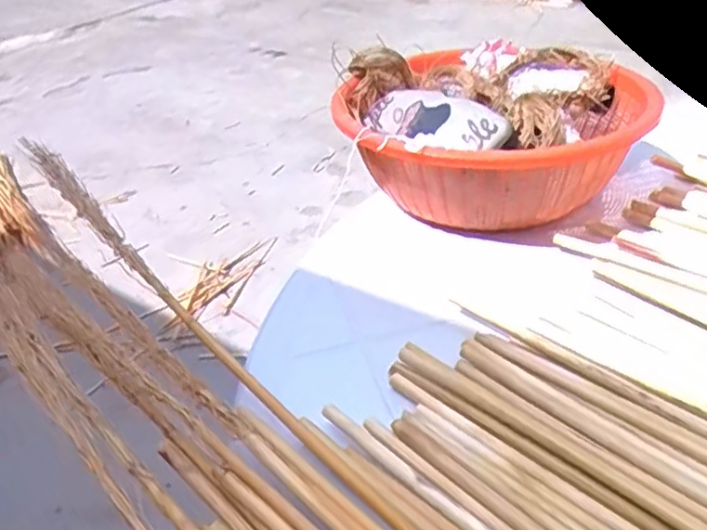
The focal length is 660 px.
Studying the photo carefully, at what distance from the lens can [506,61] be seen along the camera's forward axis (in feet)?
1.98

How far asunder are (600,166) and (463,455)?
0.844 ft

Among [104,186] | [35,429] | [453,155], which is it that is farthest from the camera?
[104,186]

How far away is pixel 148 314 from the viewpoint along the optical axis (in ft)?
5.36

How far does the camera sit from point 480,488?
33.3 centimetres

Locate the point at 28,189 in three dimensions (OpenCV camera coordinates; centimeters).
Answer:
(-101.6, -23.5, 209.4)

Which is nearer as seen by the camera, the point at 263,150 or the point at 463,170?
the point at 463,170

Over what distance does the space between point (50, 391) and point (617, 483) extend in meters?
0.32

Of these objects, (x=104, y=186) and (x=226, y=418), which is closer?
(x=226, y=418)

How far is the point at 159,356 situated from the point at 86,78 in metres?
2.43

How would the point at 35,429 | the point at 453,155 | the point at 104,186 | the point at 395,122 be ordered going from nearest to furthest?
the point at 453,155
the point at 395,122
the point at 35,429
the point at 104,186

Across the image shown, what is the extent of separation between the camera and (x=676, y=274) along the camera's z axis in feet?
1.53

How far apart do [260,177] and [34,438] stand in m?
0.99

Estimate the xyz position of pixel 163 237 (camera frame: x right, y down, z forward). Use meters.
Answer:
(-0.519, -0.076, 1.820)

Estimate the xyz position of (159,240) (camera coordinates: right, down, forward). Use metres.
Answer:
(-0.525, -0.065, 1.804)

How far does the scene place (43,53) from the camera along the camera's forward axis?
2.58 metres

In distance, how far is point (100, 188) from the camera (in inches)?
85.56

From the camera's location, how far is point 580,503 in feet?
1.07

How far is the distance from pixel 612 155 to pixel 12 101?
2609 millimetres

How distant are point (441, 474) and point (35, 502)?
110.2 centimetres

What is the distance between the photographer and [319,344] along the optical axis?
1.446 ft

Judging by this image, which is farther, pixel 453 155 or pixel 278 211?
pixel 278 211

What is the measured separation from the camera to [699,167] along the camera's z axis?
0.58 metres
